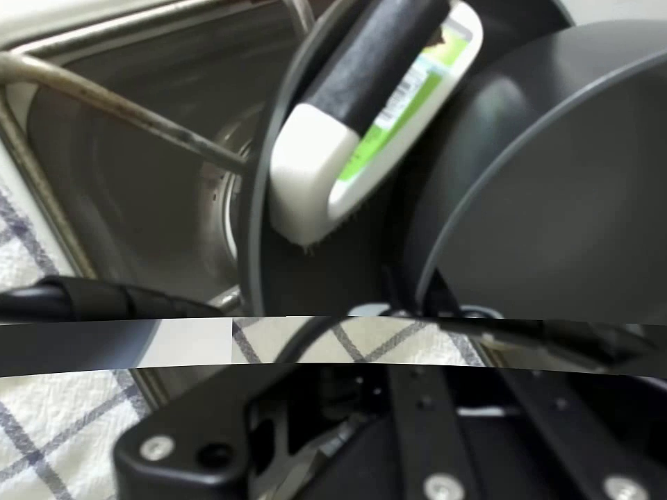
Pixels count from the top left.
- Point column 472, row 446 — depth in m? Round it.
- 0.08 m
- Is it the case that point column 619, row 462 lies farther from the camera than point column 339, row 39?
- no
- Work out how far point column 105, row 248 is from point column 619, row 462. In m, please. Round it.
- 0.18 m
- Compute the depth of point column 661, row 474 in camera coordinates. In m, please. Round it.
- 0.07 m
- Distance from point column 528, row 342 to the white-and-green brush at column 381, row 115 in m? Round it.
- 0.07 m
